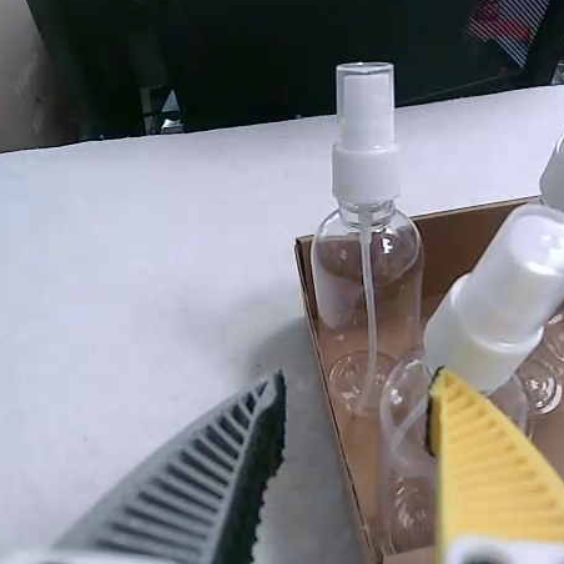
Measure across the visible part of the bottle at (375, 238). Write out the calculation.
Physical size ≈ 4.0 cm
Opposite edges: (315, 238), (419, 238)
Size in pixels = 419 - 315 = 104 px
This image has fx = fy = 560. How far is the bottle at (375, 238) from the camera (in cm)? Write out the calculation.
Depth = focal length × physical size / size in pixels = 560 × 4.0 / 104 = 21.5 cm
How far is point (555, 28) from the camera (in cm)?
63.3
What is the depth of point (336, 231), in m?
0.207
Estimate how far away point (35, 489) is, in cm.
24.6
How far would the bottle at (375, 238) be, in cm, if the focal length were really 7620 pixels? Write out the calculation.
Depth = focal length × physical size / size in pixels = 7620 × 4.0 / 104 = 293.1 cm
